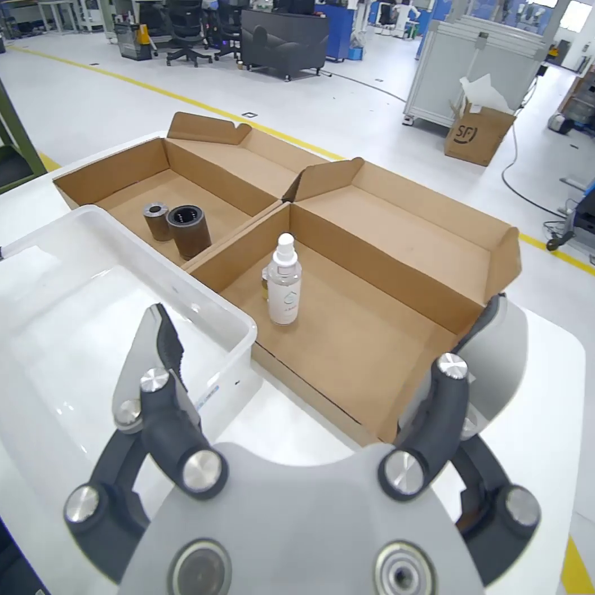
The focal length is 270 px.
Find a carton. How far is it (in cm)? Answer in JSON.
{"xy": [479, 134], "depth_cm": 192.6}
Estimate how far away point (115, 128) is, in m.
1.855
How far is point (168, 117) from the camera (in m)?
2.050
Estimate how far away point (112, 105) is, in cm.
211.3
